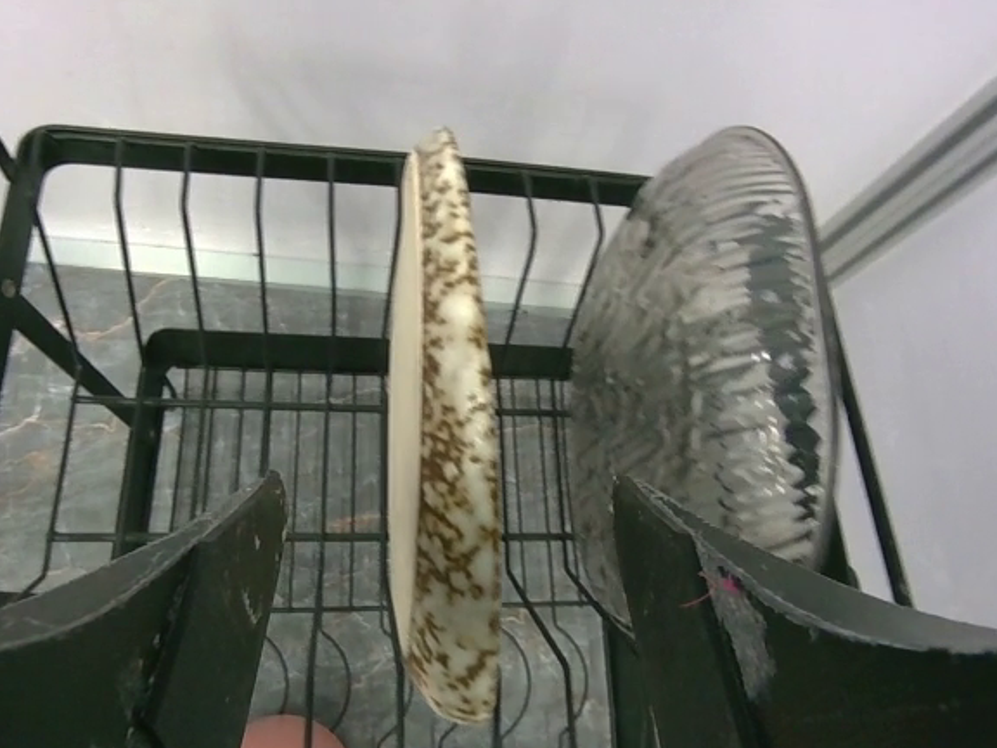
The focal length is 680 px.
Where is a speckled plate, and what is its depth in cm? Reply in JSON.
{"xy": [443, 447], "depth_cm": 15.0}
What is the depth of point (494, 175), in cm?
24.2
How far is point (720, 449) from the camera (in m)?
0.14
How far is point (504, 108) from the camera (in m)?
0.37
